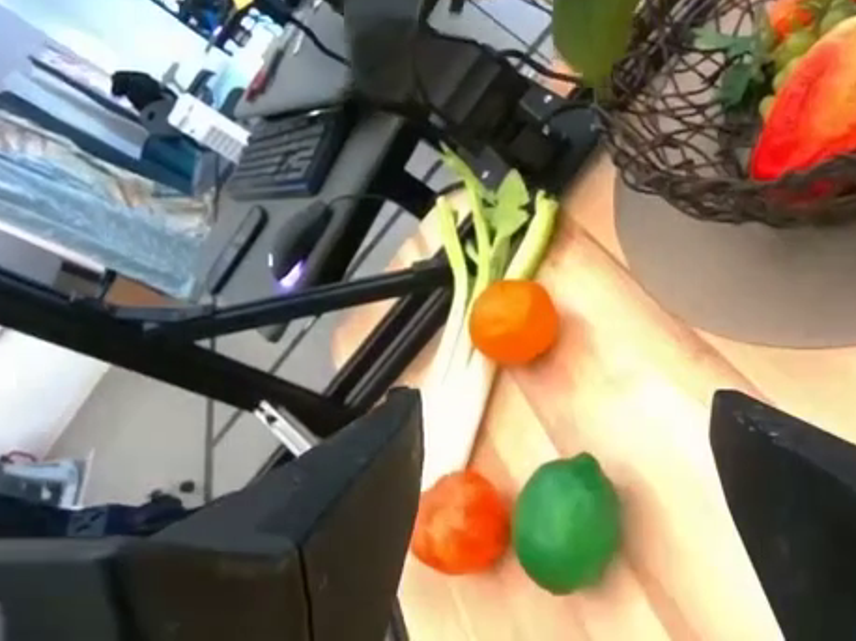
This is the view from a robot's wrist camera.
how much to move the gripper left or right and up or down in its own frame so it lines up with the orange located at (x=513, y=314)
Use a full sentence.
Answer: It's 16 mm to the left and 121 mm down in the gripper's frame.
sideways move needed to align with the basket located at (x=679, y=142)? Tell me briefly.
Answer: Approximately 121 mm to the right.
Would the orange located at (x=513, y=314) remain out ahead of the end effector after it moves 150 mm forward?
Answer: yes
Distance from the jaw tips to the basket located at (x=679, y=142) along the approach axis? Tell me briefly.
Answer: Approximately 419 mm.
